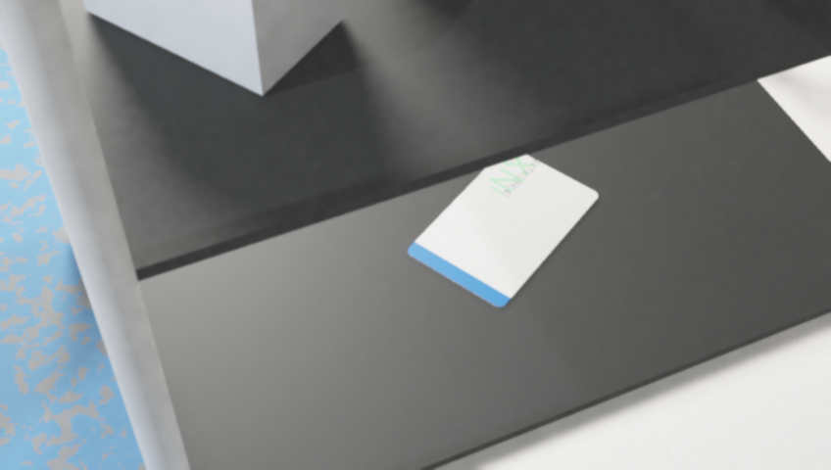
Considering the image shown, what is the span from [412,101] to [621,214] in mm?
231

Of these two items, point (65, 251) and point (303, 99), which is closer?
point (303, 99)

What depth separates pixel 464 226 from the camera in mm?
565

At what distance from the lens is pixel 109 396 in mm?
511

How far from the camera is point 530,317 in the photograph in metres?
0.533

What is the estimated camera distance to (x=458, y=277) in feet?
1.791

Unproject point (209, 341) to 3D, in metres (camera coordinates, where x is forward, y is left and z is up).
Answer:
(0.523, 0.091, -0.047)

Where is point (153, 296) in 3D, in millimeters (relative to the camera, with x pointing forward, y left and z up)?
(538, 118, -28)

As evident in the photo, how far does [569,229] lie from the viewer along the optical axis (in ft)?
1.853

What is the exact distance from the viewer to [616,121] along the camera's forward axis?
0.366 metres

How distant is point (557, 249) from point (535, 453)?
106 millimetres

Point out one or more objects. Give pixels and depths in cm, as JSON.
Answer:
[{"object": "card", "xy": [503, 227], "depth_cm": 56.5}]

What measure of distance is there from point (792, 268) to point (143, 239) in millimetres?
335

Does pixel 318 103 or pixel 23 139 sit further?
pixel 23 139

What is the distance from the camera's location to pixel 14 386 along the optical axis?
513 mm

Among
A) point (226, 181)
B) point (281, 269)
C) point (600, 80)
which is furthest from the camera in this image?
point (281, 269)

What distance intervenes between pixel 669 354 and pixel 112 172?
10.83 inches

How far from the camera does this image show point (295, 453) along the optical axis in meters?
0.488
